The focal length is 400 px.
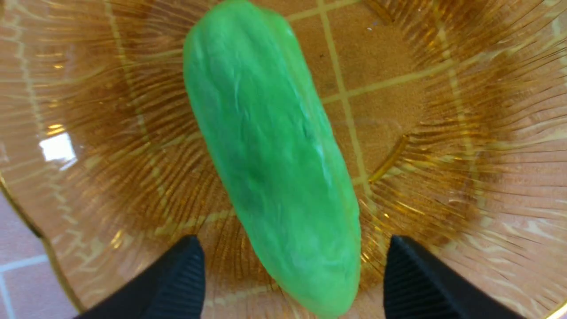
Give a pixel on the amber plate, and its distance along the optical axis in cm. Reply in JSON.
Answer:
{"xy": [443, 132], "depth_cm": 18.3}

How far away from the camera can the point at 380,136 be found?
7.25 inches

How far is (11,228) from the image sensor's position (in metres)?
0.200

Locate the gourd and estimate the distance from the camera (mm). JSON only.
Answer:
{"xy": [266, 146], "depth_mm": 139}

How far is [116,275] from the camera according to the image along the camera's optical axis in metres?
0.198

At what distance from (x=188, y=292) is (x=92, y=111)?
120mm

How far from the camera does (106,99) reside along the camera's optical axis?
185 mm

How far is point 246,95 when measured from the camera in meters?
0.137

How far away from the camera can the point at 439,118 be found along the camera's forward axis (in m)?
0.182

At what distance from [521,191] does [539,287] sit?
0.047 meters

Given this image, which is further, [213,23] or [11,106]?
[11,106]

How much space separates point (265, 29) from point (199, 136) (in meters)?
0.068

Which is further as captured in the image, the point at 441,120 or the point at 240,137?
the point at 441,120

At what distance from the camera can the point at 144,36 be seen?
182 mm

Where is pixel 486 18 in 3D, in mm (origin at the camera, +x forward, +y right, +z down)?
(172, 86, -63)

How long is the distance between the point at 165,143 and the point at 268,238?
76mm

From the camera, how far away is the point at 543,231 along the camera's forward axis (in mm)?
186

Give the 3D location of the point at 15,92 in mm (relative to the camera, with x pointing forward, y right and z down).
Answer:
(188, -126, -34)
